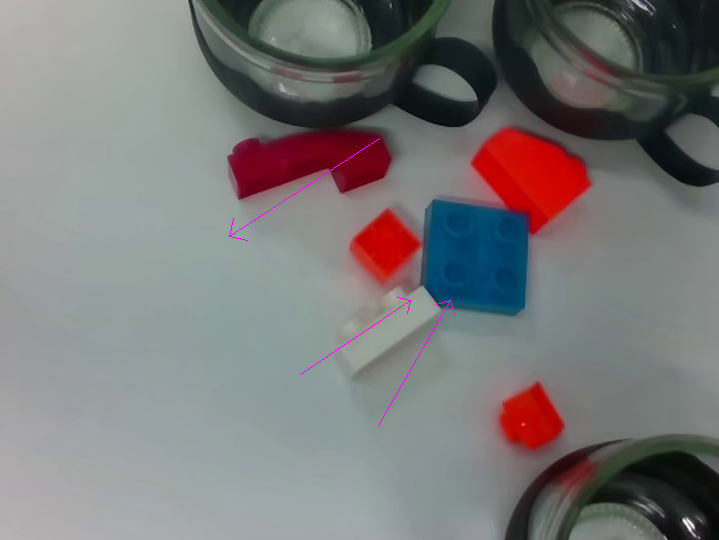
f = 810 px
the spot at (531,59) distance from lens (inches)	9.7
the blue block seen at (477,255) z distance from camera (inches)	9.9
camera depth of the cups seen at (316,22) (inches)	10.9
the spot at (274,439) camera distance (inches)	9.4
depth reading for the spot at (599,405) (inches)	10.0
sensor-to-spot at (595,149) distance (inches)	10.9
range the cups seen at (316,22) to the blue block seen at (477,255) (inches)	3.9
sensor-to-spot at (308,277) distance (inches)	9.9
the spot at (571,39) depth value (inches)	9.0
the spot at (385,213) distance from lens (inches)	9.9
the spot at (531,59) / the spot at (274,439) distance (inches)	5.4
